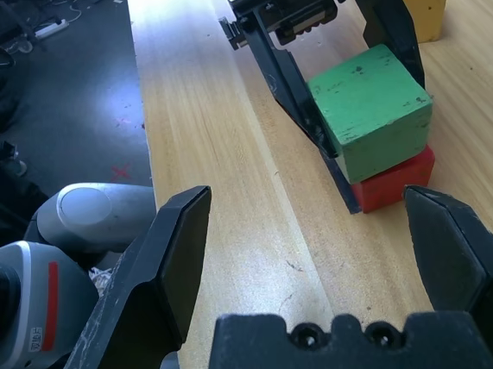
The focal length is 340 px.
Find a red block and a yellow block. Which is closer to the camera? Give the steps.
Red block: at (393, 181), depth: about 18.5 cm
Yellow block: at (422, 9), depth: about 24.6 cm
Depths: 18.5 < 24.6
Closer: red block
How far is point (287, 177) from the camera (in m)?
0.237
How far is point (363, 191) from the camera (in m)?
0.186
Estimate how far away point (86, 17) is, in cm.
218.7
